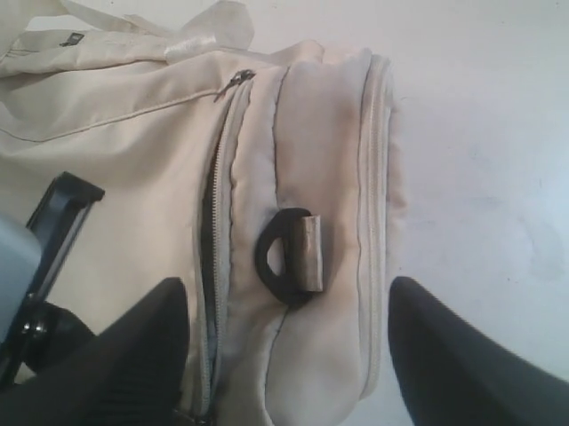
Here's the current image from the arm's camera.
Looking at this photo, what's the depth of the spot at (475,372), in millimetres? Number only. 74
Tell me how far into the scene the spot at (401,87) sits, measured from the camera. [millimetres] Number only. 464
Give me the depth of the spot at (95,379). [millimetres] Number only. 72
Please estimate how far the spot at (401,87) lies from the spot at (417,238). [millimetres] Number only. 171
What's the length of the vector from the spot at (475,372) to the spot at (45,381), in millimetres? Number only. 71
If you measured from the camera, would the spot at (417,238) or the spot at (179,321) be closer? spot at (179,321)
